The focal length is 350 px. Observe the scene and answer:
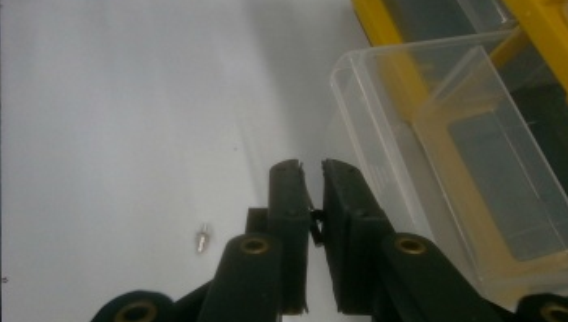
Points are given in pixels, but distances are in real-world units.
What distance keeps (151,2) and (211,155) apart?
142mm

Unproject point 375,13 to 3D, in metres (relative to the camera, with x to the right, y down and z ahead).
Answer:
(0.073, -0.117, 0.284)

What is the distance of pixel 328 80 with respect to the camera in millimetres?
279

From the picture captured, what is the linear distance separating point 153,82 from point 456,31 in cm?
20.6

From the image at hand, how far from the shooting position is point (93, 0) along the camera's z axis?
0.892ft

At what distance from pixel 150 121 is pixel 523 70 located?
0.23m

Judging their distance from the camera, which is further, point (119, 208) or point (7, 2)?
point (7, 2)

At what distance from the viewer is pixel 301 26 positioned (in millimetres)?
297

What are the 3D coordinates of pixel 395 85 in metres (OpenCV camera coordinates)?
(0.061, -0.042, 0.196)

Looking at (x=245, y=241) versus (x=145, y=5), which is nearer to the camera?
(x=245, y=241)

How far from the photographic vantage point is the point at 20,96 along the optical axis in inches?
9.10

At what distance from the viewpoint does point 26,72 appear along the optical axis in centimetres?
23.9

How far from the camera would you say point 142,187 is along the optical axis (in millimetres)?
221

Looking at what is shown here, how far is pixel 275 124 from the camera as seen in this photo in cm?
25.5

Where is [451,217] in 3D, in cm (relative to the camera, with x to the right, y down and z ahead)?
(11.5, 3.9, 24.3)

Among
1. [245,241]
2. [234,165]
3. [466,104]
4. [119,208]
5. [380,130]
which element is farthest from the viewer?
[234,165]

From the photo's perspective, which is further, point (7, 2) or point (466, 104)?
point (7, 2)

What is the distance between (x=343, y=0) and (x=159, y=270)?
0.876 feet

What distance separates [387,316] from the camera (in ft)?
0.23

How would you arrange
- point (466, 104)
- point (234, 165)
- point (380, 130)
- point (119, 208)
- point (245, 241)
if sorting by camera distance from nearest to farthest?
point (245, 241)
point (380, 130)
point (466, 104)
point (119, 208)
point (234, 165)

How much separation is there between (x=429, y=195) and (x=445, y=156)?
34 mm

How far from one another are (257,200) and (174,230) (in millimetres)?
54

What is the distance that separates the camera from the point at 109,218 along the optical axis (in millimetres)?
210
